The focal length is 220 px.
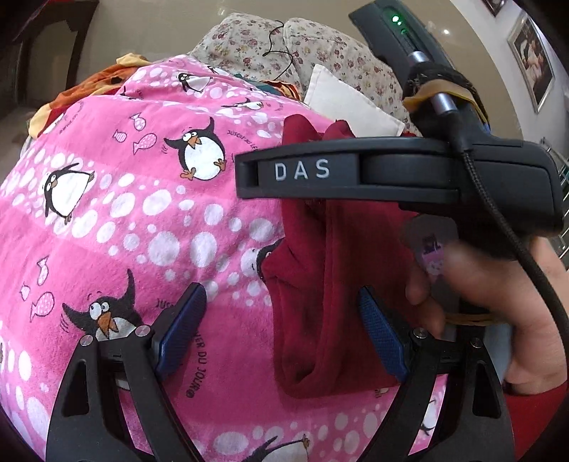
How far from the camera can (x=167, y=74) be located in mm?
221

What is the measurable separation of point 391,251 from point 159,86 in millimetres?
333

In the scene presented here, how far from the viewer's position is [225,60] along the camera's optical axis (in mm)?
548

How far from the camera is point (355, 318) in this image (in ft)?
0.35

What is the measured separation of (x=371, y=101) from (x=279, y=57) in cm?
38.0

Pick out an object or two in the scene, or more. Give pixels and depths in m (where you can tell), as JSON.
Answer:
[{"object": "penguin blanket", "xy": [142, 220], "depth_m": 0.113}, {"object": "maroon garment", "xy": [320, 302]}]

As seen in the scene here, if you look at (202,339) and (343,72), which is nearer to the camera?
(202,339)

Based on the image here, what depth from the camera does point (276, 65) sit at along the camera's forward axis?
1.871ft

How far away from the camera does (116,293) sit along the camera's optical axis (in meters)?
0.08

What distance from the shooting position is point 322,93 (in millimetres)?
590

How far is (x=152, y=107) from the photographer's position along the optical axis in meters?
0.14

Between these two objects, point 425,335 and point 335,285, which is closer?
point 425,335

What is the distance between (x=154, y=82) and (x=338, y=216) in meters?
0.30

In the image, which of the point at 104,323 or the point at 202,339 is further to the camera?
the point at 202,339

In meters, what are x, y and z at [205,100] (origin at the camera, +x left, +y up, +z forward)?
(0.104, 0.181, 0.248)

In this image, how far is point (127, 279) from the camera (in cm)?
8.6

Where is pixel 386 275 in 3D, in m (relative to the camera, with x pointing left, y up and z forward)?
(-0.066, -0.027, 0.126)

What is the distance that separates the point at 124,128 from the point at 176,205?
3.63 inches
